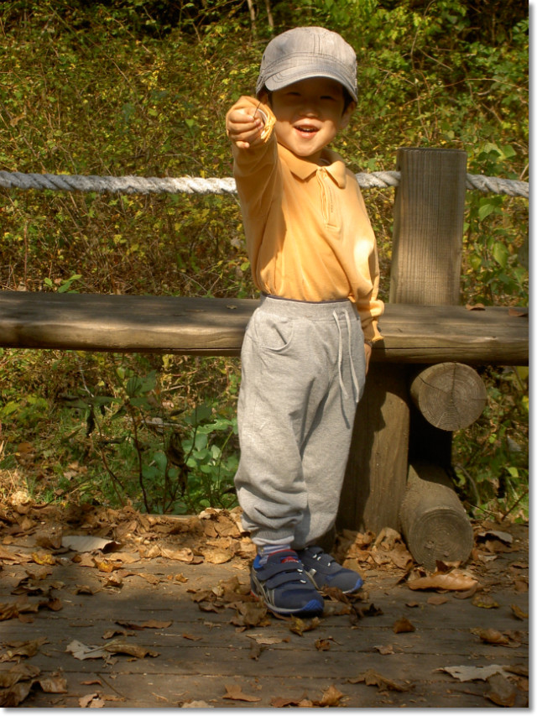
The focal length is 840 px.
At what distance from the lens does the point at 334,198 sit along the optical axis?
8.34 feet

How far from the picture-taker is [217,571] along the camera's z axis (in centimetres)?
292

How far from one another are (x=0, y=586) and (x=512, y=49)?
7681 millimetres

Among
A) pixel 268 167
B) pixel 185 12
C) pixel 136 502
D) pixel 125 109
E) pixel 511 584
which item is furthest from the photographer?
pixel 185 12

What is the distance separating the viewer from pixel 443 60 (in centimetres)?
830

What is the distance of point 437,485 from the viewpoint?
3.15 meters

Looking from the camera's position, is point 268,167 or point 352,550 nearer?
point 268,167

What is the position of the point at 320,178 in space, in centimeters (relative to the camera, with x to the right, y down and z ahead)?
(16, -55, 255)

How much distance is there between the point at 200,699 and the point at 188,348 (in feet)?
3.83

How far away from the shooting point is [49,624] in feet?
7.98

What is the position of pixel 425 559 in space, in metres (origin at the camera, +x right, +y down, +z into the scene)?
(0.56, 0.71, 2.96)

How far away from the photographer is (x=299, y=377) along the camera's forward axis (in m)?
2.51

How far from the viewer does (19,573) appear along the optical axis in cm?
279

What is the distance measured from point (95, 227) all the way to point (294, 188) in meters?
2.92

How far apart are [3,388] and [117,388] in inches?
24.4

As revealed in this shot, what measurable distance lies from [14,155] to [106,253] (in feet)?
3.29

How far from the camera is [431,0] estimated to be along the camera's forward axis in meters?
7.73

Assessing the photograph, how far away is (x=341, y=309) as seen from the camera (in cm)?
258

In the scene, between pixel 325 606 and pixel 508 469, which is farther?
pixel 508 469

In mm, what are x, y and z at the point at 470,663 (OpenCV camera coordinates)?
(555, 840, 2299)

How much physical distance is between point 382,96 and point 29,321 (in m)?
4.87

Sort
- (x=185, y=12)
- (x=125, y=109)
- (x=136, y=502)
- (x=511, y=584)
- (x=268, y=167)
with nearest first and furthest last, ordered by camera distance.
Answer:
(x=268, y=167) < (x=511, y=584) < (x=136, y=502) < (x=125, y=109) < (x=185, y=12)
